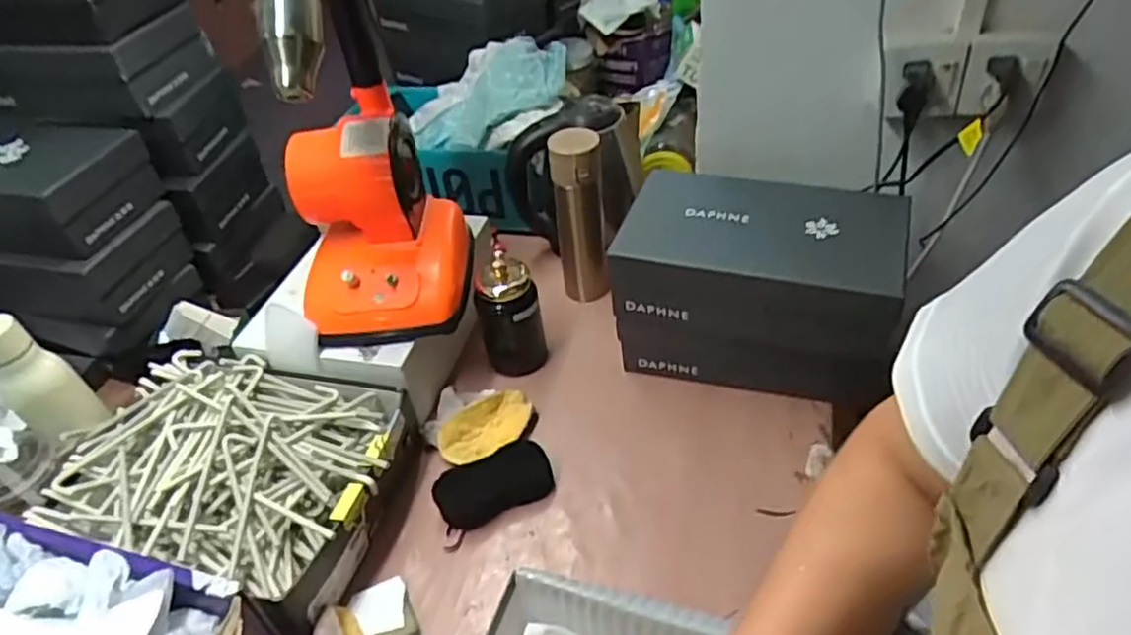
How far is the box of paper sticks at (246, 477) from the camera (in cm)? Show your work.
Edge pixels: (69, 447), (353, 574)
Real size ≈ 33.0 cm
Size in the image = √((353 − 69)² + (574 − 447)²) = 311 px
Focal length ≈ 720 px
Distance from the camera = focal length × real size / size in the image = 720 × 33.0 / 311 = 76.4 cm
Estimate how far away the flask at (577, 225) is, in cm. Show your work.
Edge pixels: (573, 127), (583, 301)
Real size ≈ 23.3 cm
Size in the image = √((583 − 573)² + (301 − 127)²) = 174 px
Distance from the camera = focal length × real size / size in the image = 720 × 23.3 / 174 = 96.4 cm
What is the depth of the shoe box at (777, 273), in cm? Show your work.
Edge pixels: (609, 248), (904, 281)
Real size ≈ 33.2 cm
Size in the image = √((904 − 609)² + (281 − 248)²) = 297 px
Distance from the camera = focal length × real size / size in the image = 720 × 33.2 / 297 = 80.5 cm
